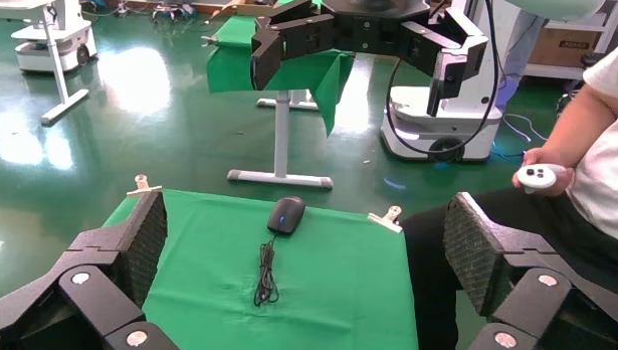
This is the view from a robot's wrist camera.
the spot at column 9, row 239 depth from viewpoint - 1.5 metres
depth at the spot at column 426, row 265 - 0.8 metres
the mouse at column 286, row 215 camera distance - 0.8 metres
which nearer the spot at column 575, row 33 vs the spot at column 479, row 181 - the spot at column 479, row 181
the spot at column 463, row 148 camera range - 2.2 metres
